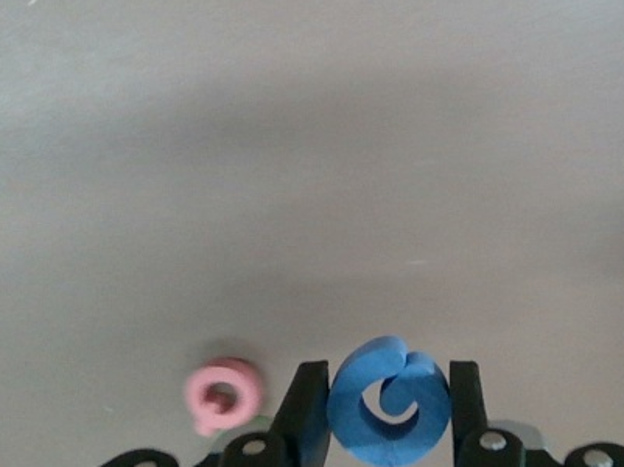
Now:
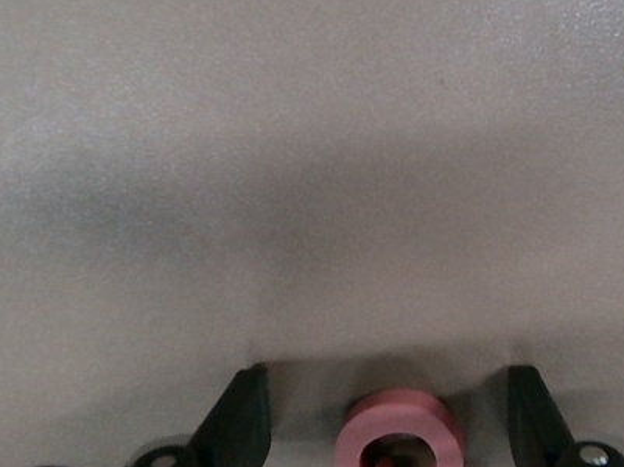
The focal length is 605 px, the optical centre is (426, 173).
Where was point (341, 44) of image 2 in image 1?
[185, 178]
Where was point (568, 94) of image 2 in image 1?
[307, 210]
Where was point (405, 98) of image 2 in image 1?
[220, 208]
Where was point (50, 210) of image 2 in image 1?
[26, 259]
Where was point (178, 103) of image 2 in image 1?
[96, 205]
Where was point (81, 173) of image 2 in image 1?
[43, 240]
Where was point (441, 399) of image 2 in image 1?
[245, 365]
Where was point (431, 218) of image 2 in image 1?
[237, 271]
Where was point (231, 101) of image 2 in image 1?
[126, 206]
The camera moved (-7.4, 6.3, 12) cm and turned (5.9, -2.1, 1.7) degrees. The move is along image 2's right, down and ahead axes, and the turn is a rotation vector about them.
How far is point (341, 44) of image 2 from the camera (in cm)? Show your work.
In image 1: (185, 178)
Lens distortion: small
Corrected for the turn = (185, 178) rotated by (-5.9, 2.1, -1.7) degrees = (210, 247)
Shift in y = 247 − 44 = 203 px
Pixels from centre = 247 − 173 = 74 px
Depth = (focal length × move down − pixels from centre × move ahead) / shift = (605 × 6.3 − 74 × 12) / 203 = (3811.5 − 888) / 203 = 2923.5 / 203 = 14.4 cm
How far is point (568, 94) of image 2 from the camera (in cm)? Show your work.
In image 1: (307, 210)
Lens distortion: small
Corrected for the turn = (307, 210) rotated by (-5.9, 2.1, -1.7) degrees = (331, 276)
Shift in x = 331 − 568 = -237 px
Pixels from centre = 331 − 426 = -95 px
Depth = (focal length × move right − pixels from centre × move ahead) / shift = (605 × (-7.4) − (-95) × 12) / (-237) = (-4477 − (-1140)) / (-237) = -3337 / (-237) = 14.1 cm
